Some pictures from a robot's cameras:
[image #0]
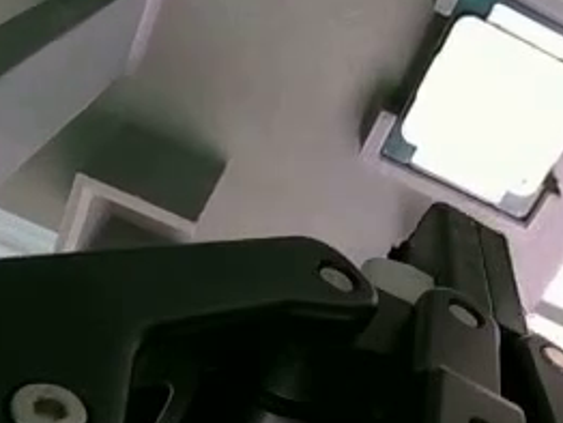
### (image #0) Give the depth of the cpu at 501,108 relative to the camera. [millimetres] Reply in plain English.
Seen from the camera, the cpu at 501,108 lies at a depth of 228 millimeters.

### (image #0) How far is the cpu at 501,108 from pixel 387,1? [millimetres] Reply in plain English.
The vector from the cpu at 501,108 to pixel 387,1 has a length of 43 millimeters.

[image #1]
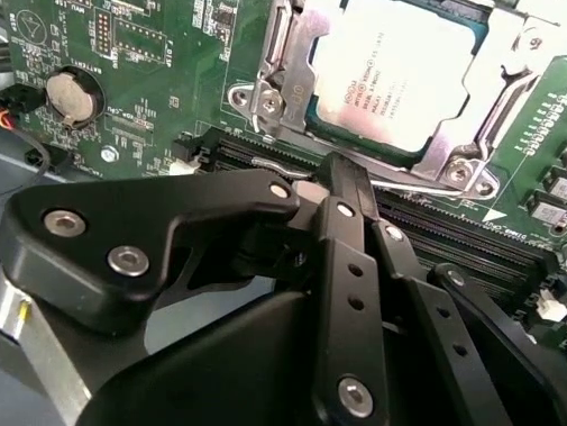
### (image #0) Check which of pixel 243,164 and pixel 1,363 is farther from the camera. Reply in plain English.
Between pixel 243,164 and pixel 1,363, the greater distance from the camera belongs to pixel 243,164.

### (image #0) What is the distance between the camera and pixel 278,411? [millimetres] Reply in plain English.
Pixel 278,411 lies at roughly 108 millimeters from the camera.

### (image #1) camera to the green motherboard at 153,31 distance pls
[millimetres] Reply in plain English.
The green motherboard at 153,31 lies at roughly 159 millimeters from the camera.

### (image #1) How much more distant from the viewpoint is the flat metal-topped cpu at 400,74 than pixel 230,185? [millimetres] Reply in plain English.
Seen from the camera, the flat metal-topped cpu at 400,74 lies further off than pixel 230,185 by about 29 millimeters.

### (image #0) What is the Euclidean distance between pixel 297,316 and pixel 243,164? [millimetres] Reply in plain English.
The Euclidean distance from pixel 297,316 to pixel 243,164 measures 162 millimeters.

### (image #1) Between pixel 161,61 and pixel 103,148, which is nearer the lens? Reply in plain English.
Between pixel 103,148 and pixel 161,61, the one that comes first in depth is pixel 161,61.

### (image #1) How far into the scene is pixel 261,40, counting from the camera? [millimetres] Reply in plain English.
The depth of pixel 261,40 is 149 millimeters.

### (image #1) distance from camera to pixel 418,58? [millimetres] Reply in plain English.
Pixel 418,58 has a depth from the camera of 131 millimeters.

